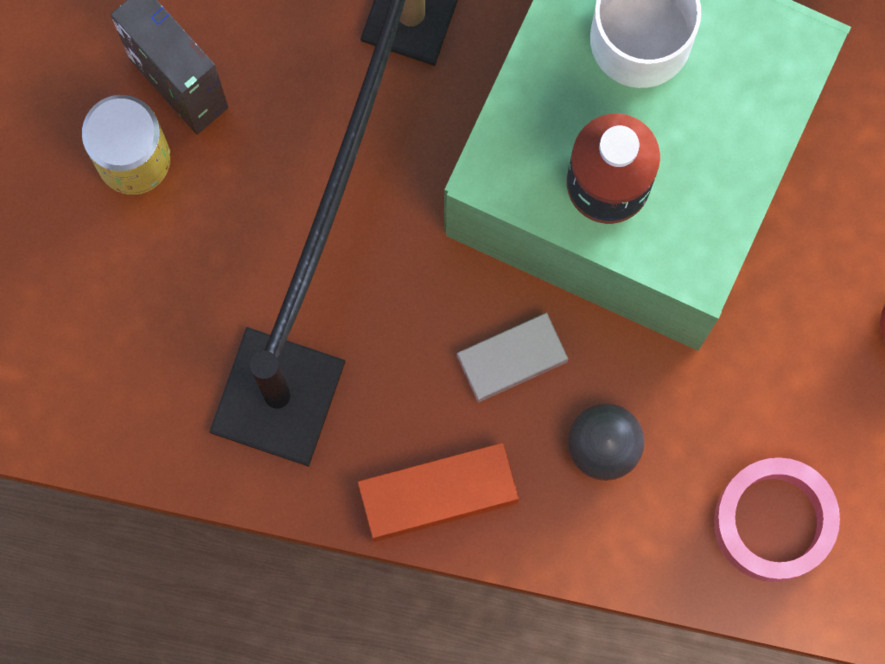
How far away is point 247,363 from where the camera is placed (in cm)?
280.8

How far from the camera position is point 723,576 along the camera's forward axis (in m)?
2.798

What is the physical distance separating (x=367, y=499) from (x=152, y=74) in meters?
0.411

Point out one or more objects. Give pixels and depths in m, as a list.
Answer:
- block (512,357): 2.797 m
- can (126,144): 2.725 m

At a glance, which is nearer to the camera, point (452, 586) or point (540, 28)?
point (540, 28)

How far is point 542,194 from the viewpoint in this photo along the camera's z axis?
2637 mm

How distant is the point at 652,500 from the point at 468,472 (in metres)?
0.168

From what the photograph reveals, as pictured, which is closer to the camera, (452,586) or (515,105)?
(515,105)

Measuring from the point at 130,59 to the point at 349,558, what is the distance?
927 mm

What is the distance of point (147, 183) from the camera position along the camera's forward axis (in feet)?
9.210

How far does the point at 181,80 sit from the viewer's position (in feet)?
8.777

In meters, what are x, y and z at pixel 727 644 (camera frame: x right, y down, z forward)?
(0.319, 0.350, 3.593)

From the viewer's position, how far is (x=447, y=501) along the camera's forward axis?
276.0cm

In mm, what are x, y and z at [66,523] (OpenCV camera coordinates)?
(-423, 215, 3610)

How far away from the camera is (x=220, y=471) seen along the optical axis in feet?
9.218

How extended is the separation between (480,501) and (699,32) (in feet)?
1.460

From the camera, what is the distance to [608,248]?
2.631m

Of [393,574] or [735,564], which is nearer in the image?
[735,564]
